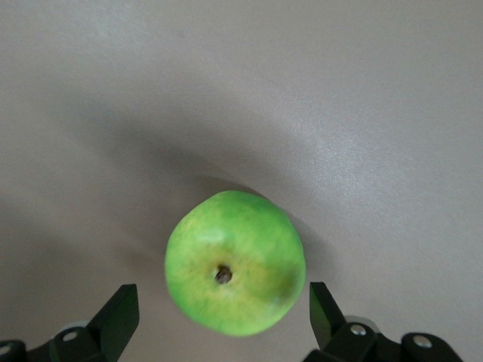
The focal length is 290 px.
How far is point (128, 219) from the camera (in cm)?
21.0
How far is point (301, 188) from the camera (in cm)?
19.5
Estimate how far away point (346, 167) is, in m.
0.191
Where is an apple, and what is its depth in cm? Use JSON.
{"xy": [235, 260], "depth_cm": 14.1}
